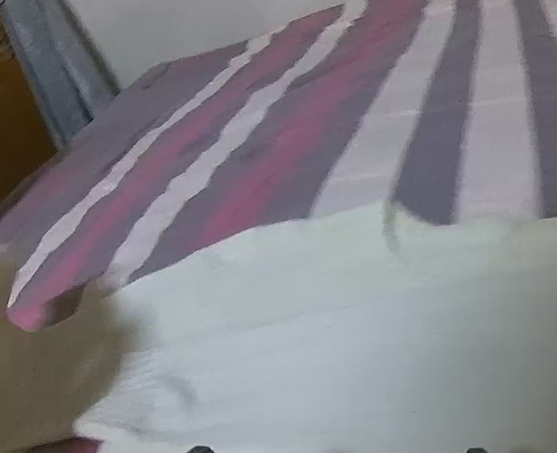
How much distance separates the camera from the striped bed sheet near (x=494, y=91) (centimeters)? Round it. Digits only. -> 47
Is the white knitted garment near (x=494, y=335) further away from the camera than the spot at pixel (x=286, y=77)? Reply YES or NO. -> NO.
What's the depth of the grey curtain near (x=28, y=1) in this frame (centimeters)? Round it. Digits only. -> 126
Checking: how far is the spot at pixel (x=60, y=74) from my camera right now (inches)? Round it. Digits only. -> 53
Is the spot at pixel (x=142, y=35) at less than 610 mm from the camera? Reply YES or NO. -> NO.
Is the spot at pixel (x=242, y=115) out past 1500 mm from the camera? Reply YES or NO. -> NO.
